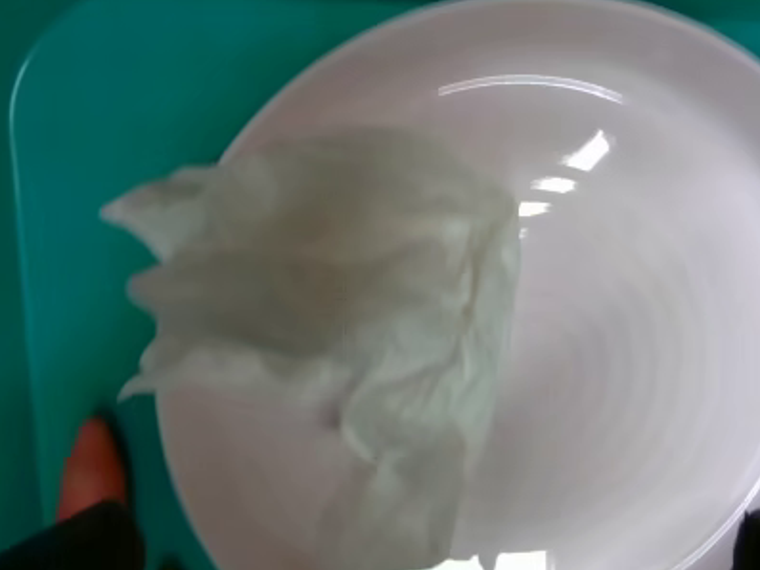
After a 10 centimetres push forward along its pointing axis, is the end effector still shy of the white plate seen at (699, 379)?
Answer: No.
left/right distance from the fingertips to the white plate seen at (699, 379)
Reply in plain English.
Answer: I'd say 7.0 centimetres to the right.
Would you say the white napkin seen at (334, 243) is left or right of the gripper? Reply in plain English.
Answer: The answer is left.
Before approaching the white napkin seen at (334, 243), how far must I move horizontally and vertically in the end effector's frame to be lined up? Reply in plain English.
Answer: Move the gripper 2.4 centimetres to the left and 2.3 centimetres up.
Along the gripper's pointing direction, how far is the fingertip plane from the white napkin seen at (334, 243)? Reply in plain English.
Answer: 6.8 centimetres in the pointing direction.
